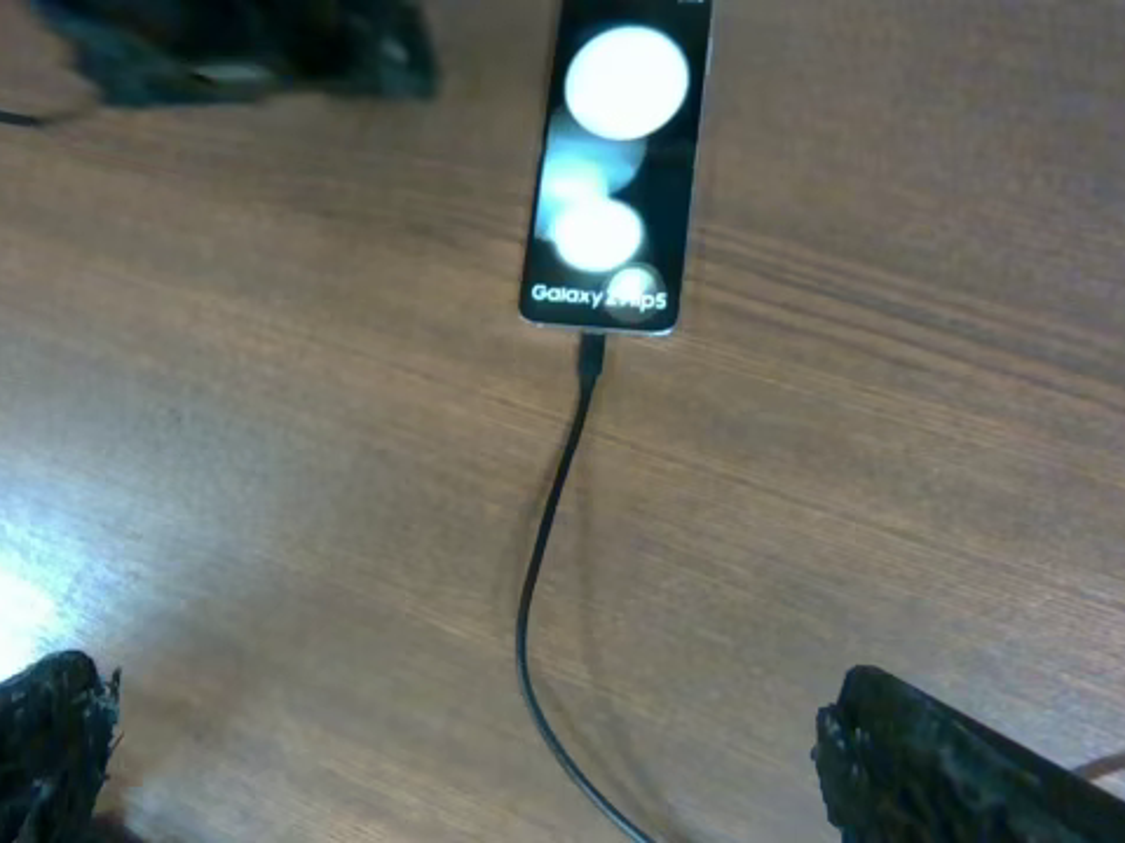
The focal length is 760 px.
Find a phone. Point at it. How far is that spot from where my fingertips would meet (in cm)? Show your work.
Where the fingertips would meet: at (472, 699), depth ≈ 9.5 cm
Phone: at (612, 197), depth ≈ 34.5 cm
Ahead = object depth − fingertip depth = 34.5 − 9.5 = 25.0 cm
Right of the fingertips ≈ 6.3 cm
Down from the fingertips ≈ -13.5 cm
Total distance = √(ahead² + right² + down²) = √(25.0² + 6.3² + (-13.5)²) = 29.1 cm
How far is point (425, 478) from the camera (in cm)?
34.8
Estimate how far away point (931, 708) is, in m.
0.078
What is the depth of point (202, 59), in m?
0.255
